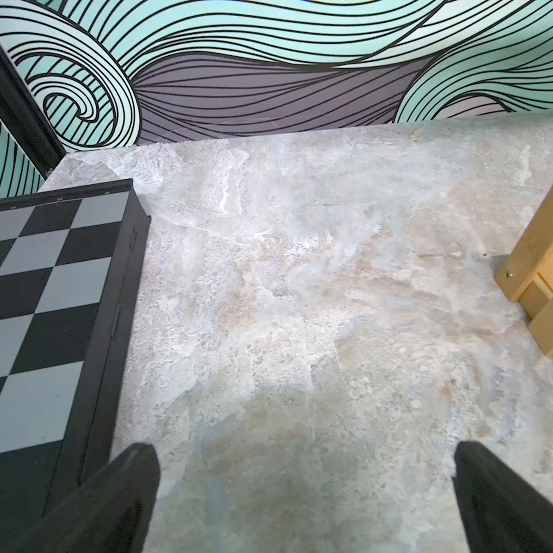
### Looking at the image, how far left or right of the fingertips is the chessboard near (3, 286)?
Left by 18.5 cm.

### At what distance from the camera does the chessboard near (3, 286) appear?
19.0 cm.

